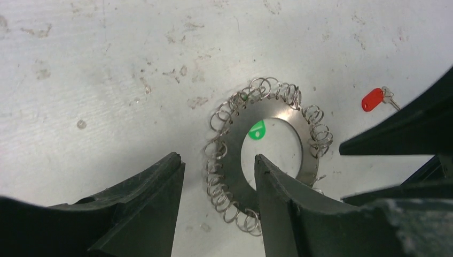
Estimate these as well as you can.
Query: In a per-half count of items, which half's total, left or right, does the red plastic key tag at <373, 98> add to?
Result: Right
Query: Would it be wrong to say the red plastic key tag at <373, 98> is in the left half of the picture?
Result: Yes
